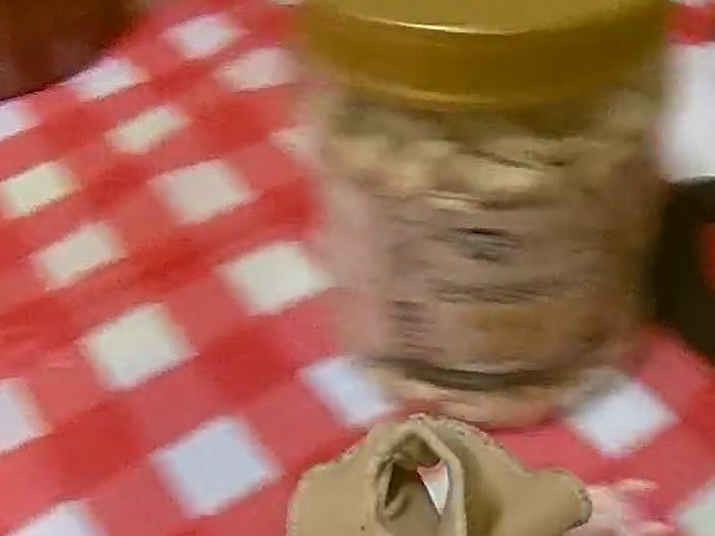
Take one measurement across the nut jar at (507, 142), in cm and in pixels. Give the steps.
True size ≈ 8.2 cm
Edge pixels: (313, 140), (655, 144)
Size in the image = sqrt((655 - 313)^2 + (144 - 140)^2) = 342 px
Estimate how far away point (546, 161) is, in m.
0.200
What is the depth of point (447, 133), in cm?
19.5
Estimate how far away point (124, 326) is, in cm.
29.5
